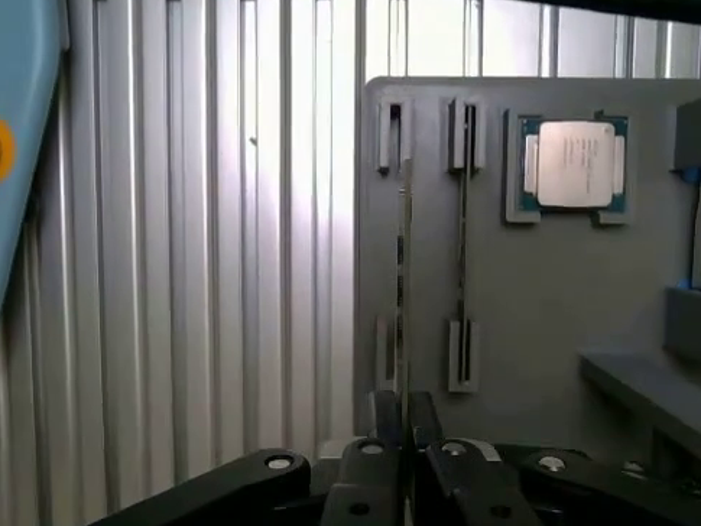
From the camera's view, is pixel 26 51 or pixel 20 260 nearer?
pixel 26 51

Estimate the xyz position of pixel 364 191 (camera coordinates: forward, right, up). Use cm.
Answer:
(30.2, 0.8, 3.8)

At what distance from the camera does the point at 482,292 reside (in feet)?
0.979

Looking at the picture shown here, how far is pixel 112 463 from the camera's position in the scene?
0.321 metres

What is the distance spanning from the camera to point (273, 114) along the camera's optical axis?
0.307m

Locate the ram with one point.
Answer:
(402, 257)

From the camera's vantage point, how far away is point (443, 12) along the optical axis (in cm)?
29.9

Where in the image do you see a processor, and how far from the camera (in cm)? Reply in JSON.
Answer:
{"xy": [573, 164], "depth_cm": 28.0}

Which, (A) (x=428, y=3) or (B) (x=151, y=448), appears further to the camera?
(B) (x=151, y=448)

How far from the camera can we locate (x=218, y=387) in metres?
0.317

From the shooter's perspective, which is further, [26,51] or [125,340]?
[125,340]

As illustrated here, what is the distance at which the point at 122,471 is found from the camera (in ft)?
1.052

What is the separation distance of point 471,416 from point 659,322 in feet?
0.363

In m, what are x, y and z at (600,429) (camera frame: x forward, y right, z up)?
(0.301, 0.134, -0.089)

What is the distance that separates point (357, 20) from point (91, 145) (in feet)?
0.521

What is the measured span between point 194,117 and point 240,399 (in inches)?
6.16

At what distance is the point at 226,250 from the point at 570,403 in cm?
20.3

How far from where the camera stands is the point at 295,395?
1.032ft

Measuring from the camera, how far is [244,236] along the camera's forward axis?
0.312 metres
